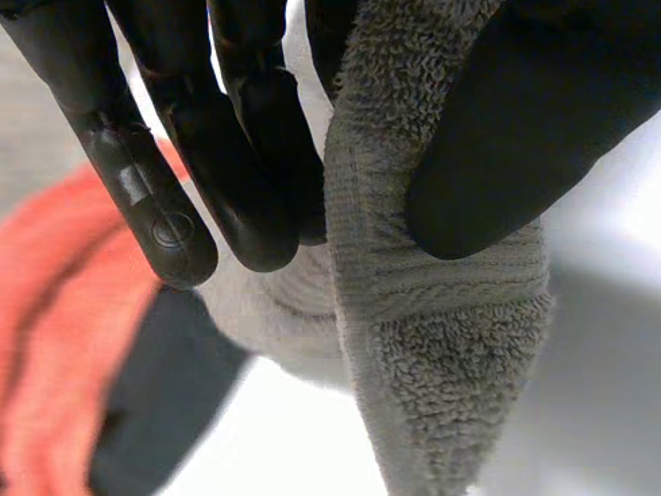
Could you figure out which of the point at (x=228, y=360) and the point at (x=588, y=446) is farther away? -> The point at (x=228, y=360).
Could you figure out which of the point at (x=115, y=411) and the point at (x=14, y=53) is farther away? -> The point at (x=14, y=53).
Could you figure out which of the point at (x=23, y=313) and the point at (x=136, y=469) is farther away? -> The point at (x=23, y=313).
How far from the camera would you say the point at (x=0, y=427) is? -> Approx. 314 mm.
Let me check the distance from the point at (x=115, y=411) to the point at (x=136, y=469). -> Approx. 35 mm.
